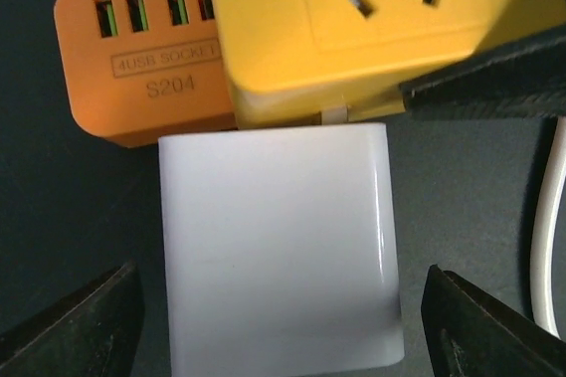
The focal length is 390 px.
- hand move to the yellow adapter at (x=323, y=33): 0.3 inches to the right / 2.4 inches up / 0.2 inches back
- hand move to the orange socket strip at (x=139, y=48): 1.6 inches to the left / 2.0 inches up / 1.4 inches forward
